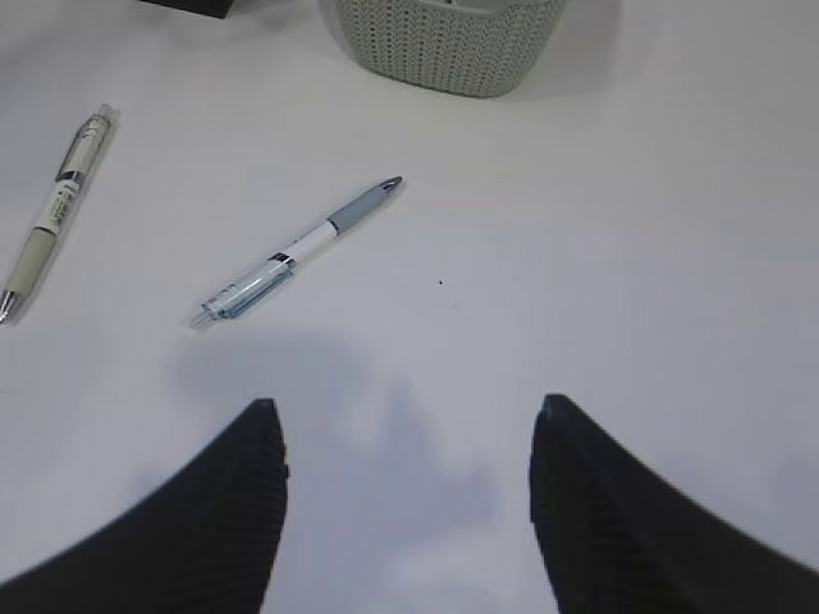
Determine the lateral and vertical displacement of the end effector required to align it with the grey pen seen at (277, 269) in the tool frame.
left 6.6 centimetres, then down 6.1 centimetres
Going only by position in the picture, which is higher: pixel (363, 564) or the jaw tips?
the jaw tips
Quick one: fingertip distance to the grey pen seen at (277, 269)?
23.3 centimetres
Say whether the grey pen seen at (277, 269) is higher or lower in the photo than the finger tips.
higher
